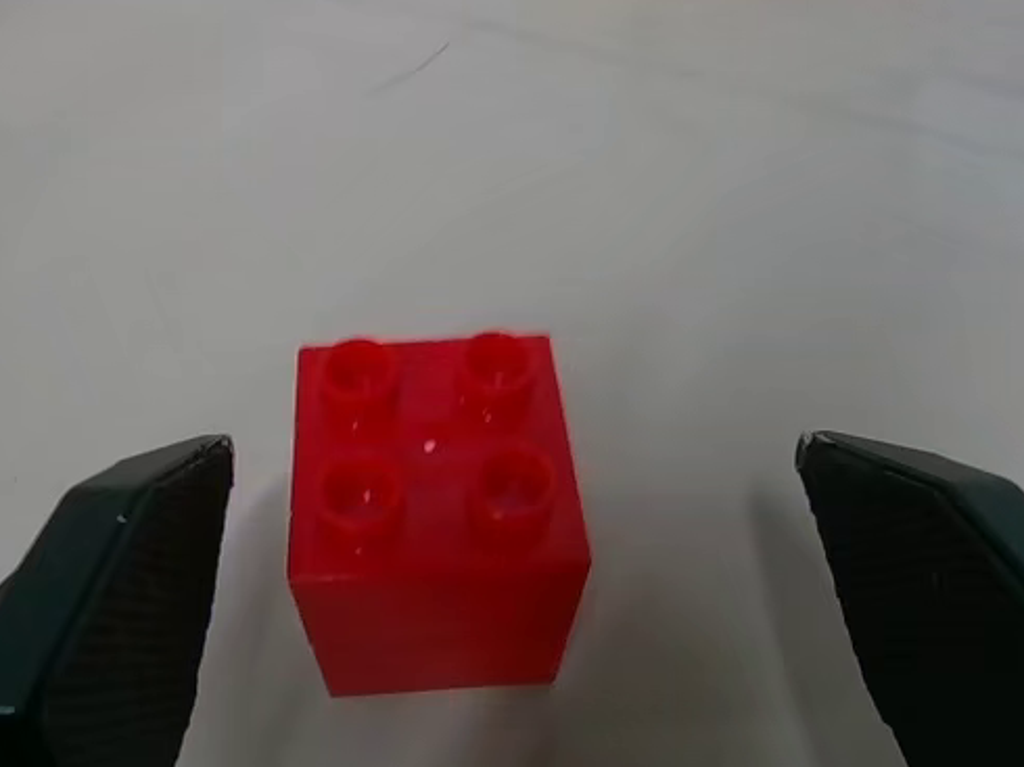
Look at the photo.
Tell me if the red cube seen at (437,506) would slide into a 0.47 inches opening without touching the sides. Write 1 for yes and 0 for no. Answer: 0
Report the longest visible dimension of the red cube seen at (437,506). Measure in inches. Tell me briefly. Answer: 1.6 inches.
